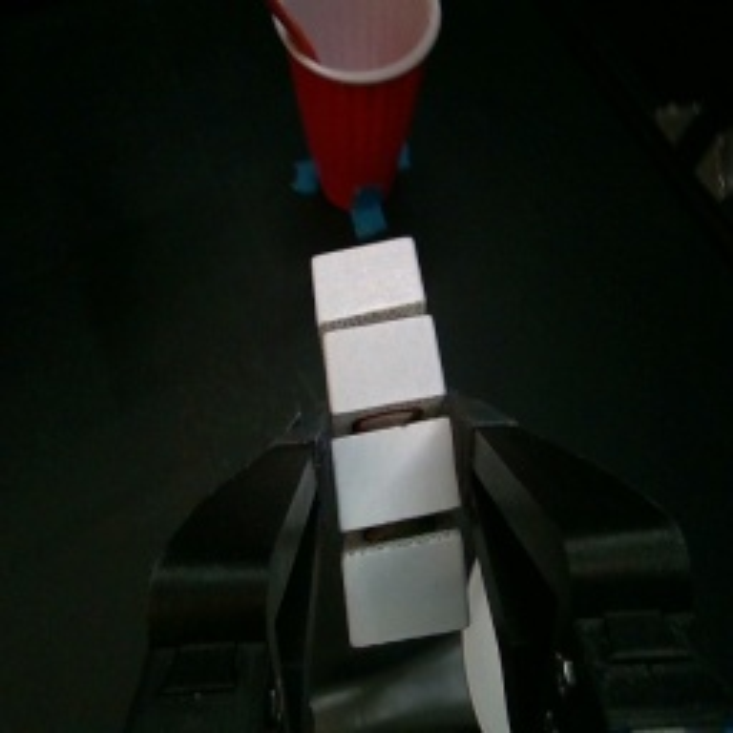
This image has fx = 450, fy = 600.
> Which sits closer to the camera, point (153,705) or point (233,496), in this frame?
point (153,705)
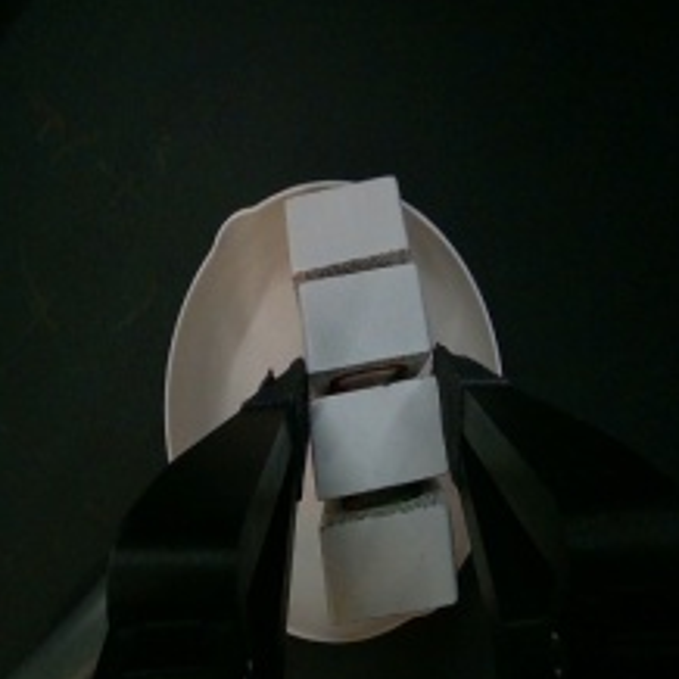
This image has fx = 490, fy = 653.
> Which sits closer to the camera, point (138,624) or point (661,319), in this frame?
point (138,624)
